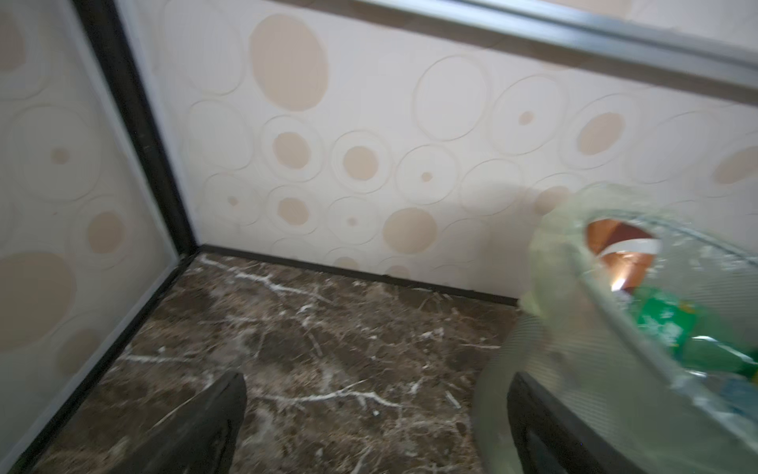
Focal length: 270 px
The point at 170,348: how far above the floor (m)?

0.000

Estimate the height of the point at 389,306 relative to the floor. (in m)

0.000

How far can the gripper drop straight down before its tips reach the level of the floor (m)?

0.307

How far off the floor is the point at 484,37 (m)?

0.392

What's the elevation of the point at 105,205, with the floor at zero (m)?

0.132

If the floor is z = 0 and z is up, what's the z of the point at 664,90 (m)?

0.381

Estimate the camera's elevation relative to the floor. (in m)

0.405

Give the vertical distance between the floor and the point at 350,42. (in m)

0.359

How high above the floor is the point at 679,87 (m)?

0.387

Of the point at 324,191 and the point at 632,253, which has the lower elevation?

point at 324,191

